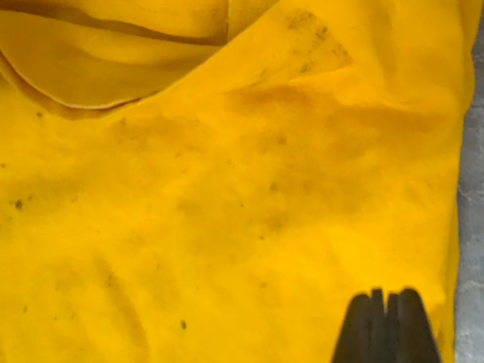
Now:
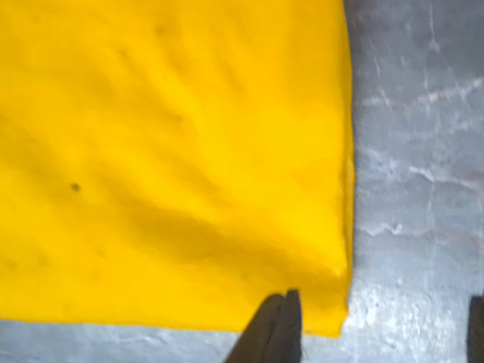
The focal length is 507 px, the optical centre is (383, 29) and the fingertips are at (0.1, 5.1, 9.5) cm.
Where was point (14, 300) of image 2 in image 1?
out of view
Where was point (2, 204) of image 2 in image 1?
[120, 323]
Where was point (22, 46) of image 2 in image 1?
[161, 178]
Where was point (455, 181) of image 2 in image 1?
out of view
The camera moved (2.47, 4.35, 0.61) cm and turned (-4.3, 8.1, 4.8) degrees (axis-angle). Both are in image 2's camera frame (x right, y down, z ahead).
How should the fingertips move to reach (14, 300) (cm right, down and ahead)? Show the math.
Same point in image 1: out of view, so can't triangulate
Depth by eye: about 18.2 cm
Right of the camera: about -13.3 cm
Down from the camera: about 9.1 cm
From the fingertips = (right, down, depth) - fingertips = (-13.3, 9.1, 18.2) - (0.1, 5.1, 9.5) = (-13.4, 4.0, 8.7) cm
Between the fingers? no
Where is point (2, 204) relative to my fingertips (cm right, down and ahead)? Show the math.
Same point in image 1: (120, 323)
Lens distortion: small
Corrected for the turn = (120, 323) rotated by (4.3, -8.1, -4.8) degrees = (62, 320)
Shift in y = 320 - 204 = 116 px
Pixels from centre = 320 - 29 = 291 px
Depth = (focal length * move down - pixels from centre * move ahead) / shift = (507 * 4.35 - 291 * 0.61) / 116 = (2205.45 - 177.51) / 116 = 2027.94 / 116 = 17.5 cm
Right of the camera: about -13.2 cm
Down from the camera: about 5.6 cm
From the fingertips = (right, down, depth) - fingertips = (-13.2, 5.6, 17.5) - (0.1, 5.1, 9.5) = (-13.3, 0.5, 8.0) cm
Between the fingers? no
